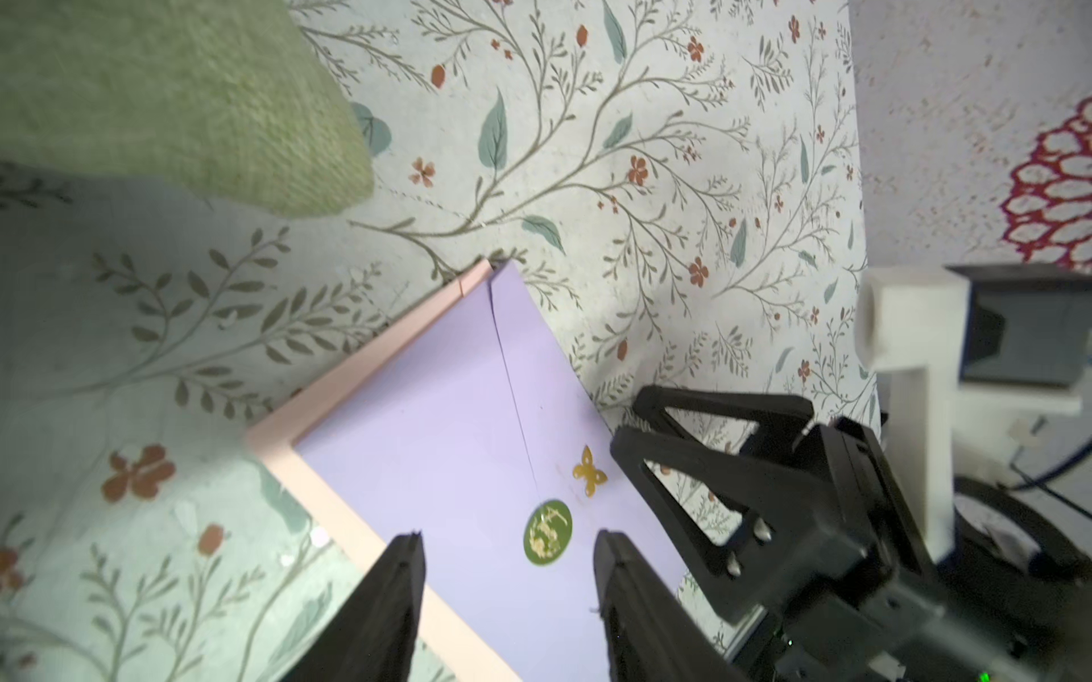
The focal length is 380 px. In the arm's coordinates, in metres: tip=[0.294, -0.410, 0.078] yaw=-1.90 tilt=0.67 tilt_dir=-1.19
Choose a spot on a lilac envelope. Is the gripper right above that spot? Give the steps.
Lilac envelope: pixel (456, 441)
Spot straight below the gripper: (437, 468)
Error right in the image ≈ 0.008 m
Error up in the image ≈ 0.008 m
Image right, in the arm's axes = (cos(yaw), sin(yaw)) = (cos(-1.90), sin(-1.90)) = (-0.323, -0.946)
Image up, in the arm's axes = (-sin(yaw), cos(yaw)) = (0.946, -0.323)
Move = error right * image right + error up * image up = 0.008 * (-0.323, -0.946) + 0.008 * (0.946, -0.323) = (0.005, -0.010) m
Target = tip + move = (0.294, -0.410) + (0.005, -0.010) = (0.299, -0.420) m
Length of the move = sqrt(0.005^2 + (-0.010)^2) = 0.011 m
Lined up (within 0.02 m)? 0.011 < 0.02, so yes
